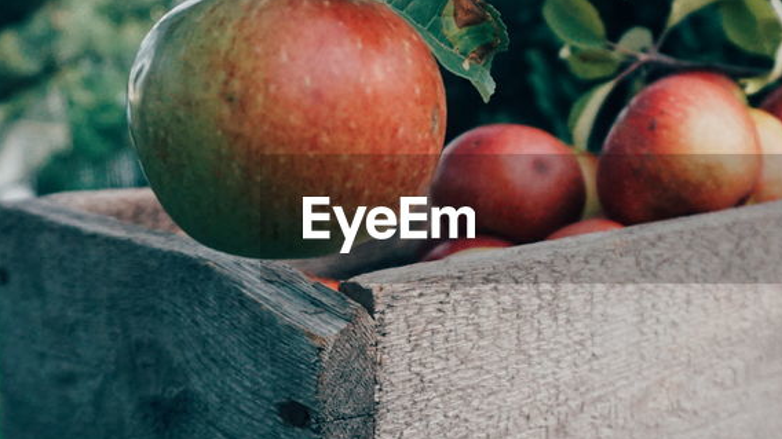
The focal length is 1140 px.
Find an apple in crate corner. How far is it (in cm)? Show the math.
Pixel: (282, 113)
Opposite edges: (134, 134), (444, 91)
Size in pixels = sqrt((444 - 134)^2 + (134 - 91)^2) = 313 px
Real size: about 7.8 cm
Distance = focal length * real size / size in pixels = 1140 * 7.8 / 313 = 28.4 cm
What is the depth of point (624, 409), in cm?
36.7
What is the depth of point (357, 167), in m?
0.289
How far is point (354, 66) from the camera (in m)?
0.282
